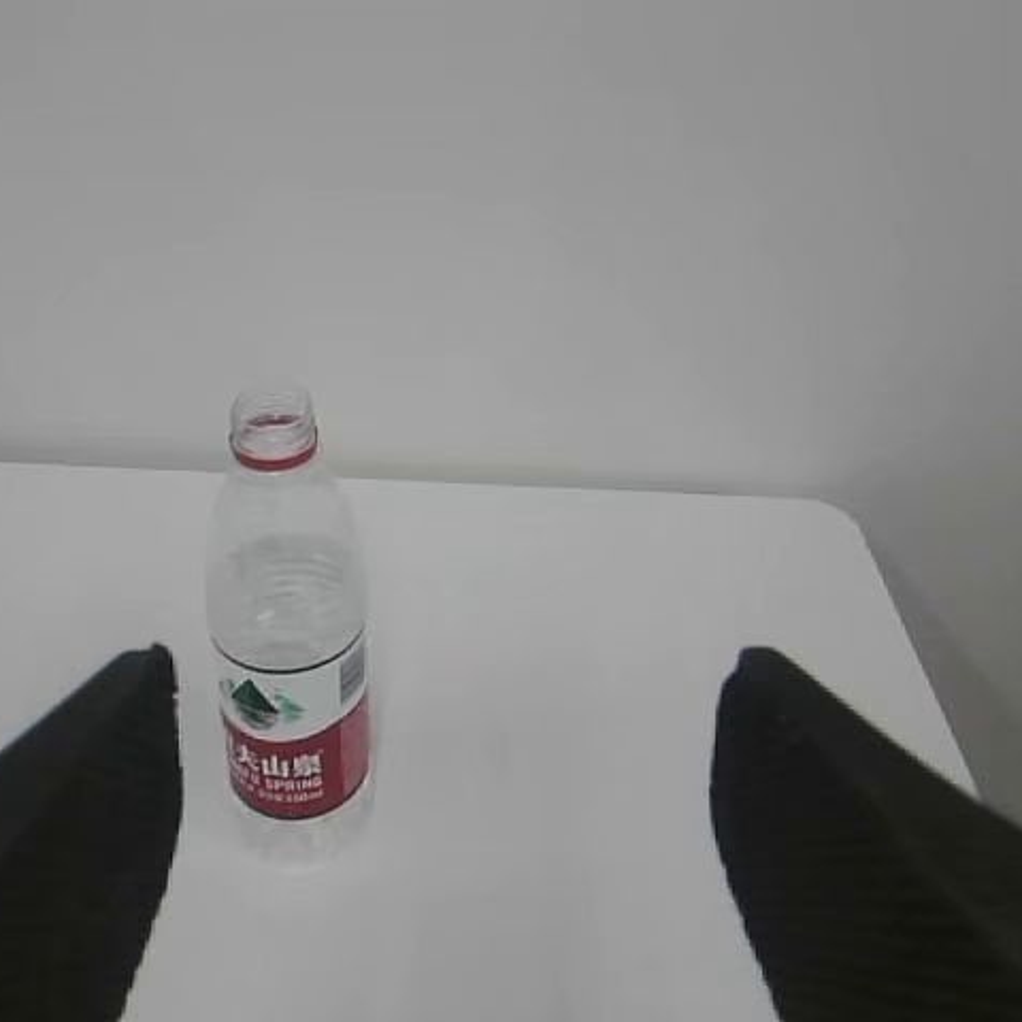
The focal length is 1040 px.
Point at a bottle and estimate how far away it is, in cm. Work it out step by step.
Location: (290, 637)
Opposite edges: (207, 613), (362, 602)
Span in the image = sqrt((362 - 207)^2 + (613 - 602)^2) = 155 px
True span: about 5.9 cm
Depth = focal length * true span / span in the image = 1040 * 5.9 / 155 = 39.6 cm
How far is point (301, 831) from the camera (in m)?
0.454
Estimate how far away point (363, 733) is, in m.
0.451
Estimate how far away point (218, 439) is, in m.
0.708
